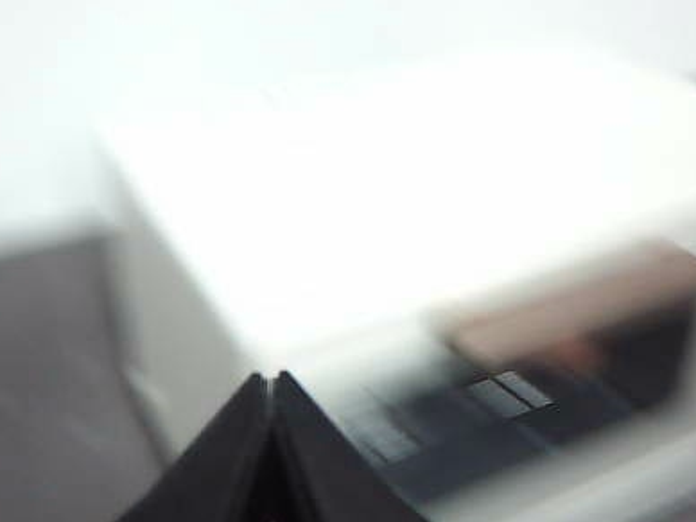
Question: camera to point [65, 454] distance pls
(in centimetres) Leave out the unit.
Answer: 51.1

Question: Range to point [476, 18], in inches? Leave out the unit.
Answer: 33.5

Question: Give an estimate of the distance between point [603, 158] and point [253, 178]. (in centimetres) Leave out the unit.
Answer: 17.9

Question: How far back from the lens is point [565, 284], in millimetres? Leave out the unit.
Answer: 359

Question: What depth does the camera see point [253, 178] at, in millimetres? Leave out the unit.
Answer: 398

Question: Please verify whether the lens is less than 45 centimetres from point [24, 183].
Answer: No.

